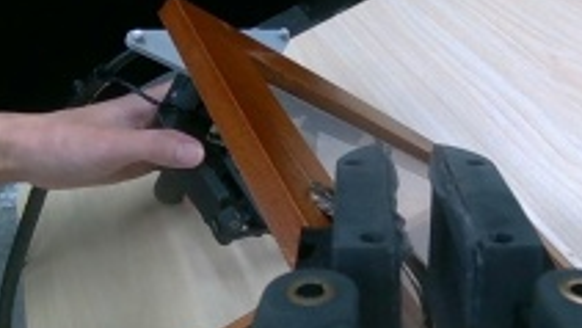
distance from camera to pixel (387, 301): 8.1 cm.
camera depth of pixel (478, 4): 50.4 cm.
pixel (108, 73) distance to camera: 39.1 cm.
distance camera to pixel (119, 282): 43.1 cm.
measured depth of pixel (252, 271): 39.7 cm.
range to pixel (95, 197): 50.1 cm.
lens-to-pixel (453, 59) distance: 46.9 cm.
